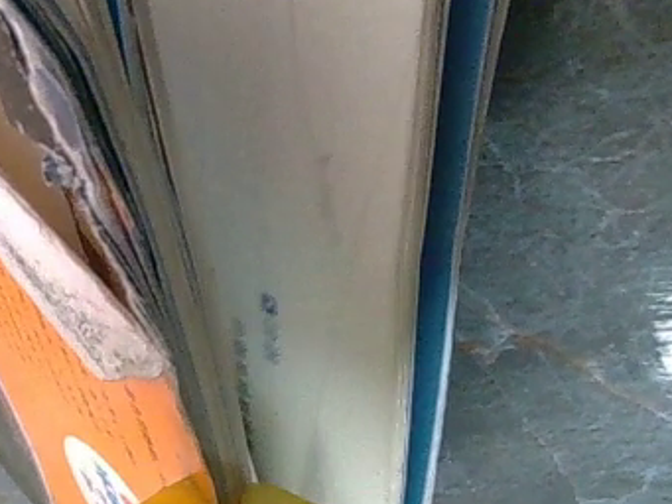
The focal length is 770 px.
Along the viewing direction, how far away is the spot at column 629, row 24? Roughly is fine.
10 cm, roughly.

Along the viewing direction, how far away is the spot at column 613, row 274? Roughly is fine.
12 cm, roughly.

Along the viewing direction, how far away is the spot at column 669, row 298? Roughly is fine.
12 cm, roughly.

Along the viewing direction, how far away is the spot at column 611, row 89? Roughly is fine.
11 cm, roughly.

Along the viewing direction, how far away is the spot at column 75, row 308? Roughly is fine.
9 cm, roughly.

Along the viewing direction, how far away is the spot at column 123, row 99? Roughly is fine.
9 cm, roughly.

